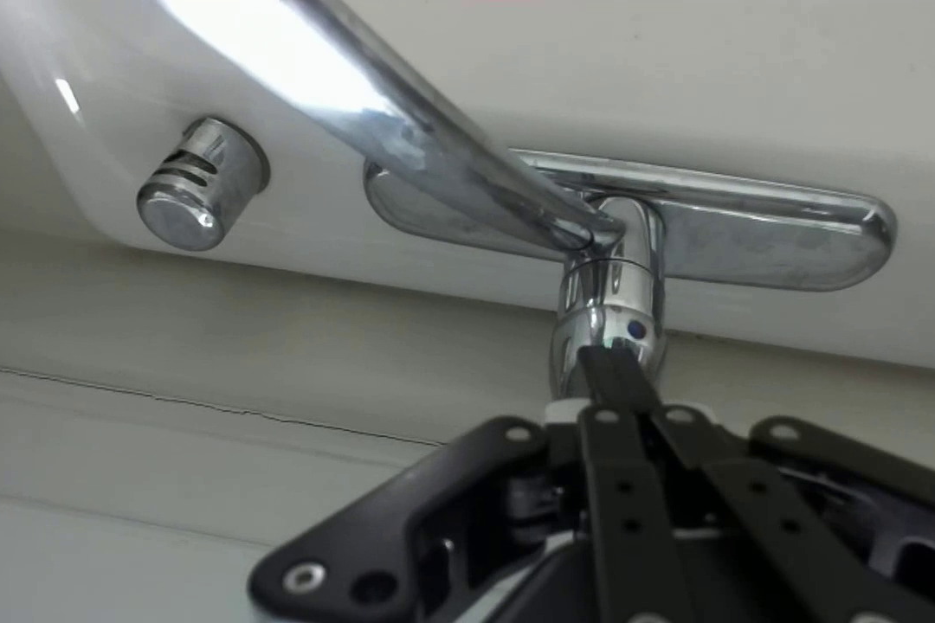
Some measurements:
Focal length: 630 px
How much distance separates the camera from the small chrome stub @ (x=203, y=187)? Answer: approx. 11.7 inches
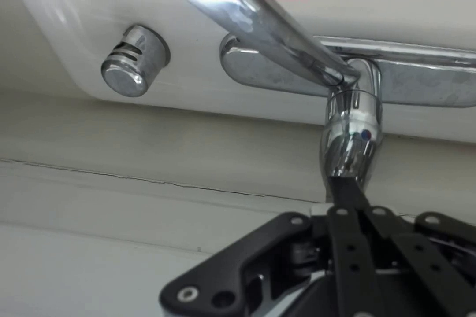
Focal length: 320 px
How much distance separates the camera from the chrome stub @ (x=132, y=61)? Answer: approx. 11.2 inches
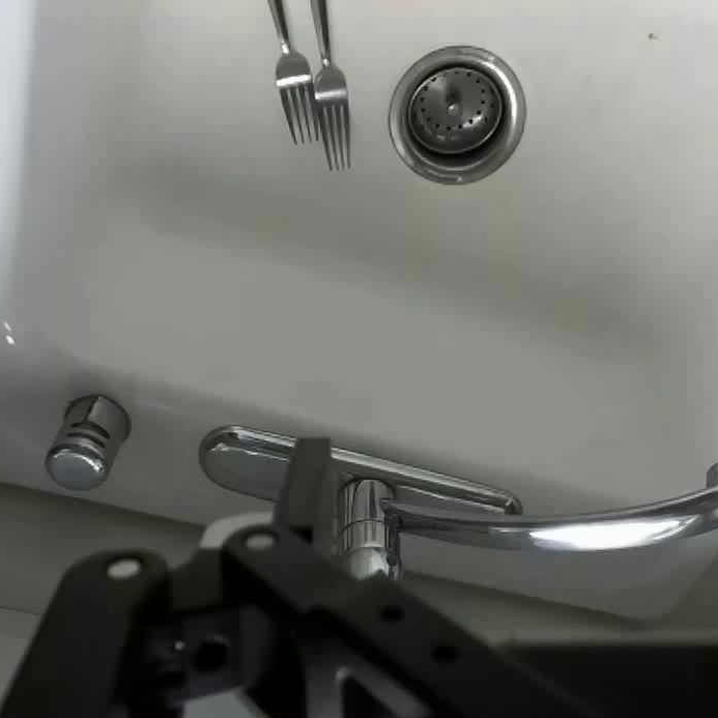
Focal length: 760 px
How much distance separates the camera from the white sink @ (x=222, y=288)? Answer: approx. 25.8 inches
